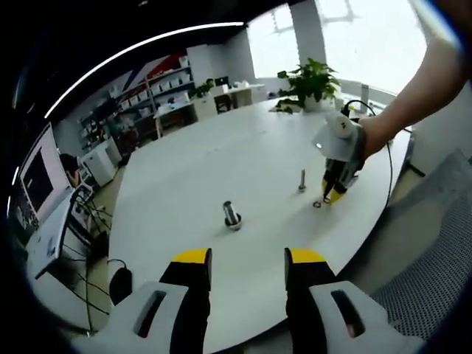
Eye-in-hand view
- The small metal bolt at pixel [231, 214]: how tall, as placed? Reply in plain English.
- It stands 6.4 cm high.
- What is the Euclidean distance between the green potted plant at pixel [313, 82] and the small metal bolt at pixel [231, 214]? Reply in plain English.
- 87.6 cm or so.
